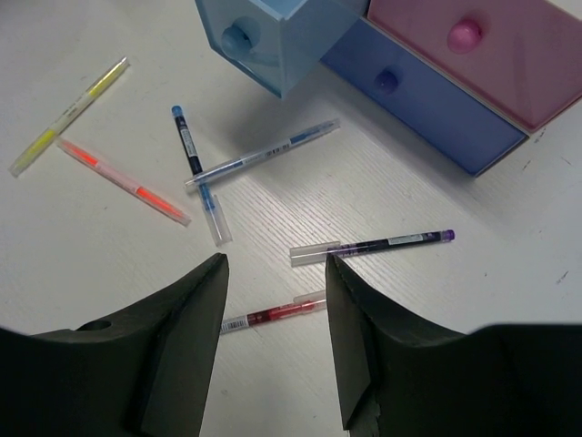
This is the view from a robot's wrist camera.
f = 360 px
1. Sideways distance, fingertips to the darker blue drawer seen at column 443, row 114?
1. 13.0 centimeters to the left
2. 13.0 centimeters to the right
2
2. Tell me if the tool tip is pointed at the small drawer box seen at column 274, row 40 with no more than 2 centimeters of miss.
1. No
2. Yes
1
3. how much further does the gripper need to advance to be level with the purple pen seen at column 314, row 254
1. 8.9 centimeters
2. 19.4 centimeters
3. 42.3 centimeters
1
4. Give me the fingertip distance to the pink drawer seen at column 514, row 50.
1. 178.6 centimeters
2. 40.8 centimeters
3. 85.4 centimeters
4. 19.5 centimeters
4
